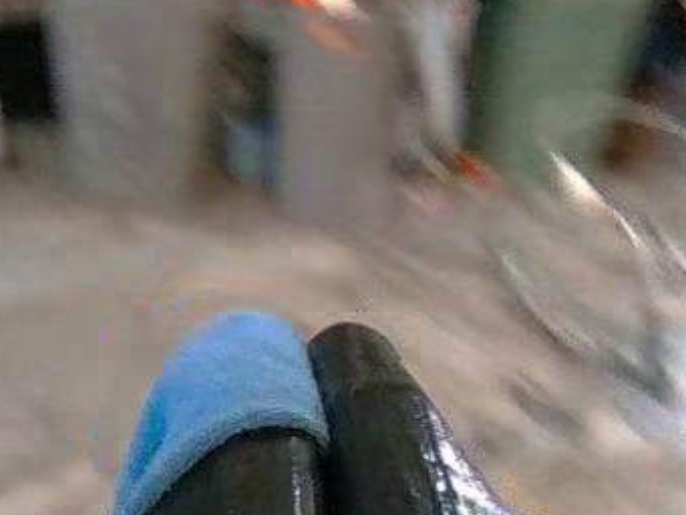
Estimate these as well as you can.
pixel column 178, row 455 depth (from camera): 0.063m
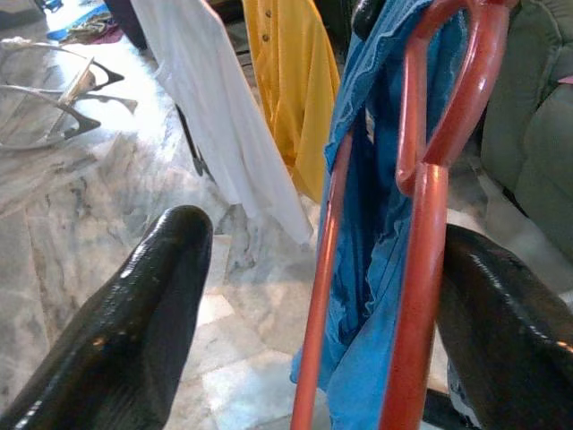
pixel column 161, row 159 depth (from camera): 1.401m
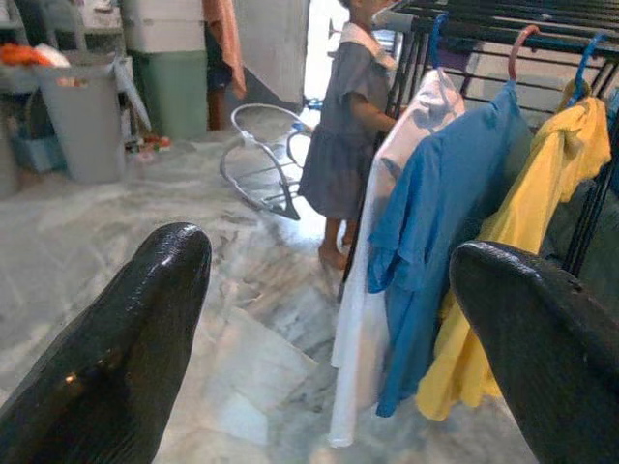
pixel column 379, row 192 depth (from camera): 0.524m
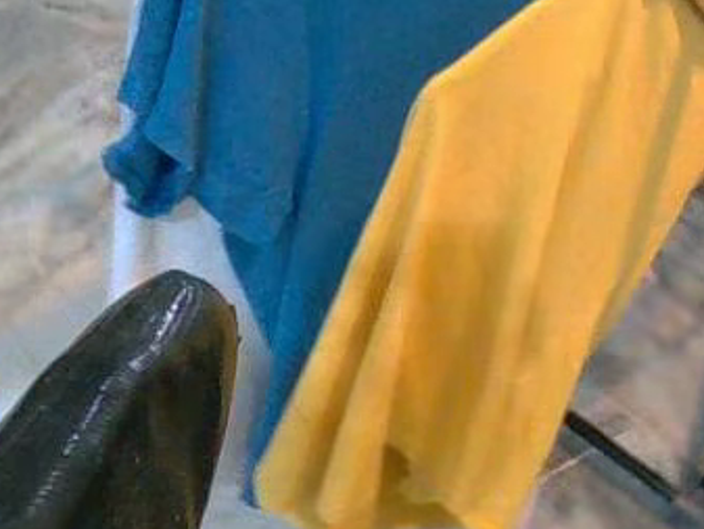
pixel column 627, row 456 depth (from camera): 1.031m
